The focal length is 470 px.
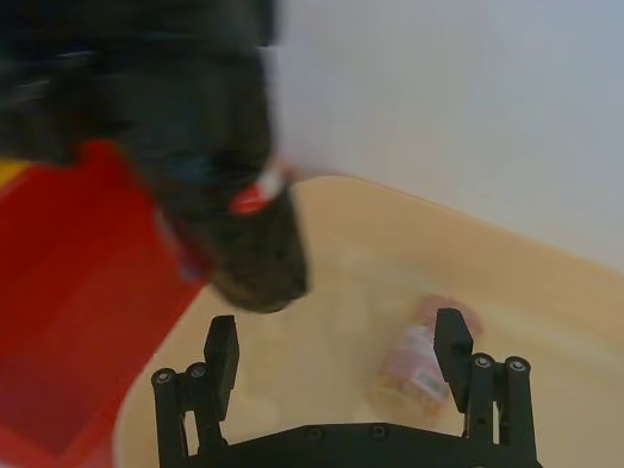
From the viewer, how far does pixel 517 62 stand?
0.24 meters

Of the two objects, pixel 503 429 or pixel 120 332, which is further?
pixel 120 332

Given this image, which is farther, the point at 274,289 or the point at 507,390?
the point at 274,289

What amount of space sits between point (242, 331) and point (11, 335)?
6.49 inches

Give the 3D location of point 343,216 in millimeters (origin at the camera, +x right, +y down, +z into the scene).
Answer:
(25, -14, 369)

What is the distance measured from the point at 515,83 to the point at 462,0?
52 millimetres

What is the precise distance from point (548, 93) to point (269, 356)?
0.799 ft

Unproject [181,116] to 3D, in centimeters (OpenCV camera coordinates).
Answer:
(-2.9, -2.6, 10.3)

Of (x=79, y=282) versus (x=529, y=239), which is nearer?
(x=529, y=239)

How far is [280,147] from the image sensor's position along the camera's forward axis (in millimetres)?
378

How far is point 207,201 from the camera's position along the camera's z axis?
0.430 ft

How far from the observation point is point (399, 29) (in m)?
0.26

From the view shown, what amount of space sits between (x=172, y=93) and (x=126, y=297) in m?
0.29

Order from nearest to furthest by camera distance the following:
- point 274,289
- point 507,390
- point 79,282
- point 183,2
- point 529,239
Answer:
1. point 183,2
2. point 507,390
3. point 274,289
4. point 529,239
5. point 79,282

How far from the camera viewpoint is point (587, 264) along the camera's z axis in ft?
1.00

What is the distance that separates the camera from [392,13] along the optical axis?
0.843 ft

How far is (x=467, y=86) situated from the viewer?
26.4 centimetres

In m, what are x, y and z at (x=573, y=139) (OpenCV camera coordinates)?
(0.143, -0.052, 0.253)

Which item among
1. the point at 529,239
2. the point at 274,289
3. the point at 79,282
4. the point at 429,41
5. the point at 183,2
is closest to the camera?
the point at 183,2

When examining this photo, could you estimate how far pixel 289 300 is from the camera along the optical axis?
16.5 centimetres

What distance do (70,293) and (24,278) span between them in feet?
0.13

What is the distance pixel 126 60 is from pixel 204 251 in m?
0.07

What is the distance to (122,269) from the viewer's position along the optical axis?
373 millimetres
